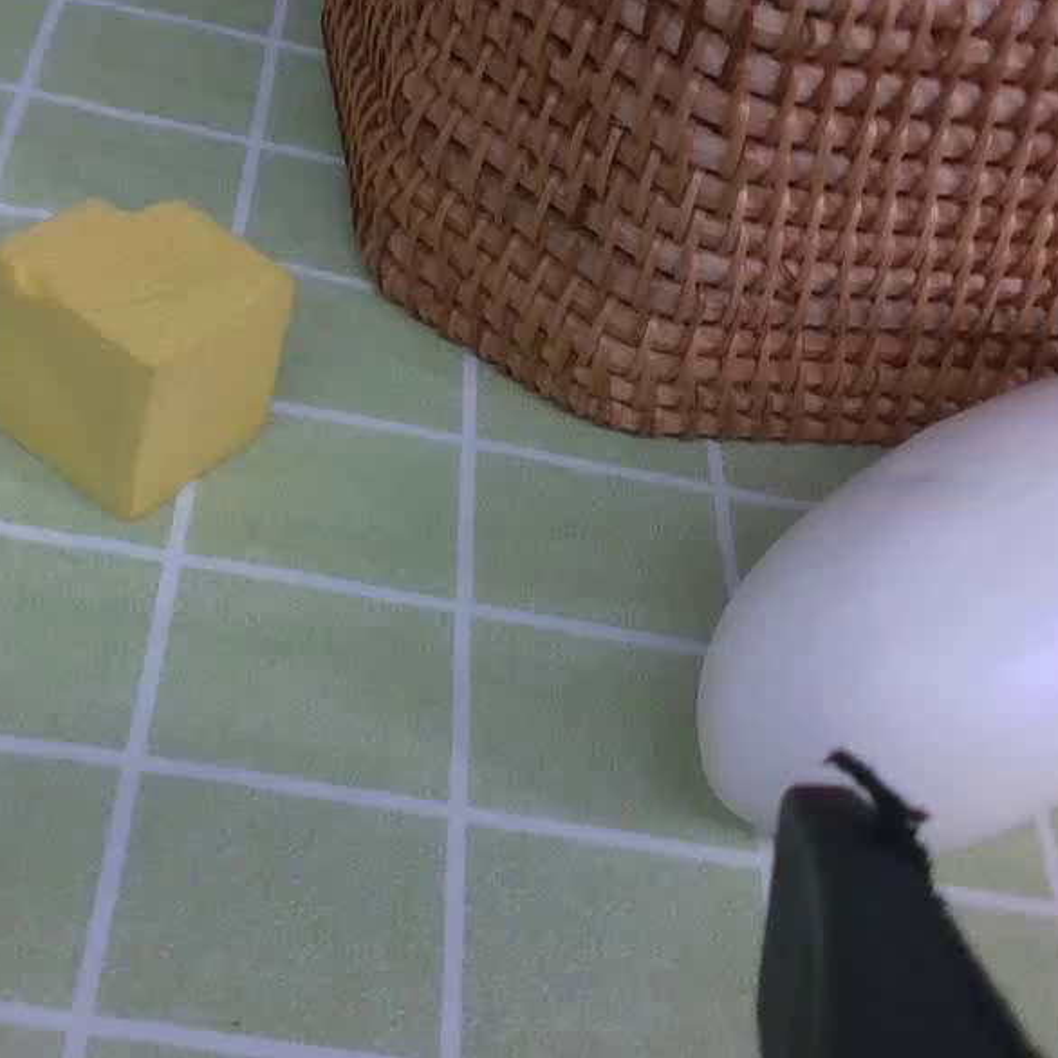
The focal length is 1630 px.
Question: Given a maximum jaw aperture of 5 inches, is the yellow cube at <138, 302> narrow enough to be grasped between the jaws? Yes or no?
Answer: Yes

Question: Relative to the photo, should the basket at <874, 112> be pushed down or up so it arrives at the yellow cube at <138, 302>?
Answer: Down

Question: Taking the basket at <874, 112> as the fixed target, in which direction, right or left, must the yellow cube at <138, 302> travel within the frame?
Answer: Right

